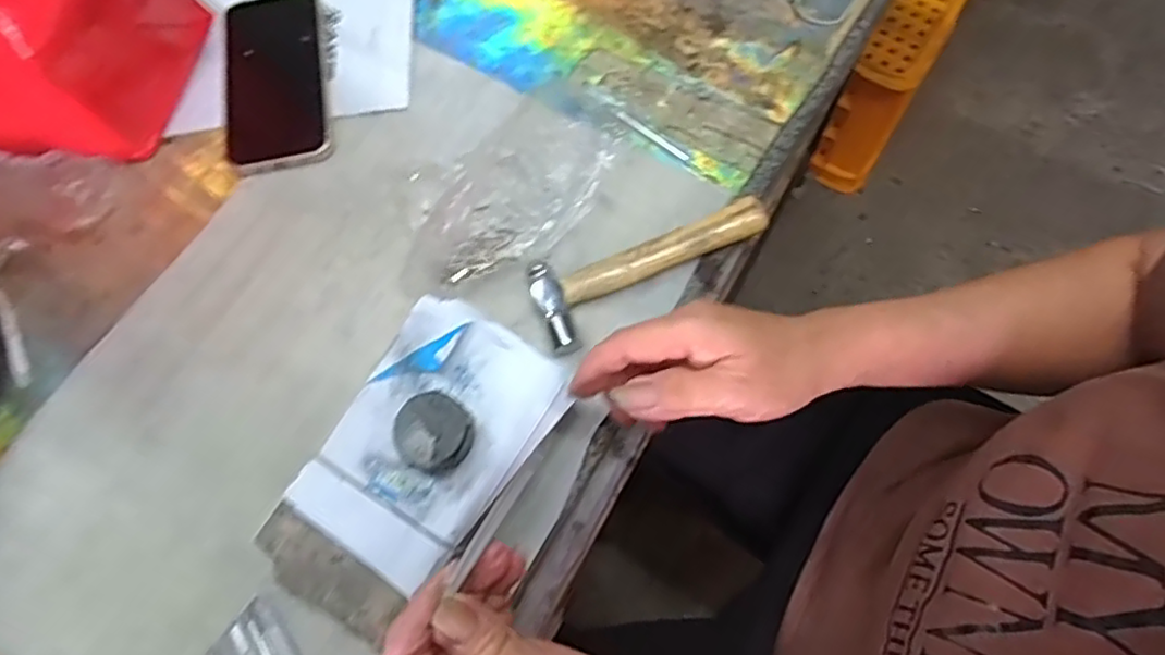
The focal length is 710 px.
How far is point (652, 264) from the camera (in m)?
0.441
